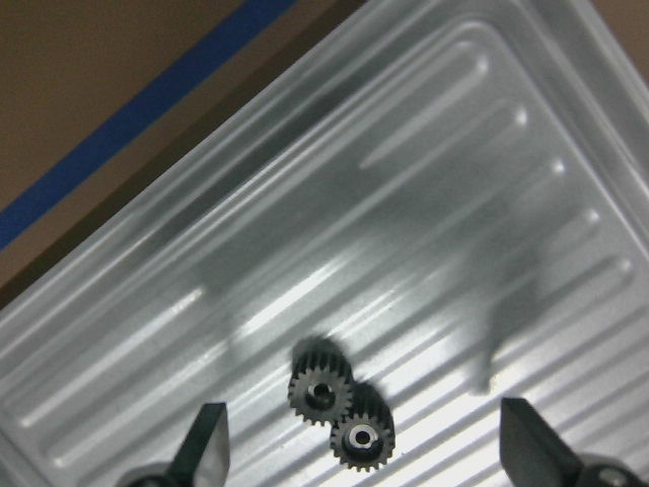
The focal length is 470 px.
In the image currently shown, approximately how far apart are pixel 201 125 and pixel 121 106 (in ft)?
0.087

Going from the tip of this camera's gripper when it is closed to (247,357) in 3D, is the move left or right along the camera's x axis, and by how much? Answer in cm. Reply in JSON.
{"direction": "left", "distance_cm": 3.9}

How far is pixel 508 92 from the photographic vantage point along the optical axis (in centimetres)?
14.3

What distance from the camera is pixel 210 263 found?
159mm

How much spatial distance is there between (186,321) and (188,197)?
4.3cm

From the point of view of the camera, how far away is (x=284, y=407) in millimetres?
167

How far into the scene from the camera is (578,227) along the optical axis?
0.149 meters

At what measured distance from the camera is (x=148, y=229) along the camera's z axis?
0.516ft

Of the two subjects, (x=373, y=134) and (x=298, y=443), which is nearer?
(x=373, y=134)

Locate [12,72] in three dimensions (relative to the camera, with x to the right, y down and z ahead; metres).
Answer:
(-0.102, -0.055, 0.152)

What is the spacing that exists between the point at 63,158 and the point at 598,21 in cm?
17.0

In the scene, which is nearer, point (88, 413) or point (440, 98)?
point (440, 98)

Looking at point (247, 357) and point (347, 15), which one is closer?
point (347, 15)

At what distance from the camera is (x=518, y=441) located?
0.434 feet

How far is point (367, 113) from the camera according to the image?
147mm

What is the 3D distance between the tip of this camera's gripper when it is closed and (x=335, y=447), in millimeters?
14

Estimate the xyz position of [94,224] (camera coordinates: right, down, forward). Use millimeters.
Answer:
(-79, -6, 160)

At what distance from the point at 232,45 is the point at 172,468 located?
120 millimetres

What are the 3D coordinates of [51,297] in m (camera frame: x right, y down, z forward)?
(-0.096, 0.019, 0.164)

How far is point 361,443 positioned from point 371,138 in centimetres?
9.9

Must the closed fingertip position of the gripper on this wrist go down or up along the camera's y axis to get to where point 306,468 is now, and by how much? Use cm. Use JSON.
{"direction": "down", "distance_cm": 2.4}

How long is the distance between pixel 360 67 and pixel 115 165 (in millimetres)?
86

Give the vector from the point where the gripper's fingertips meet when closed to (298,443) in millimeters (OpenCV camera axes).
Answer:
(-22, 14, 9)

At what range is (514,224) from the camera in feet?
0.493

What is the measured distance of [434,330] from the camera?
158mm
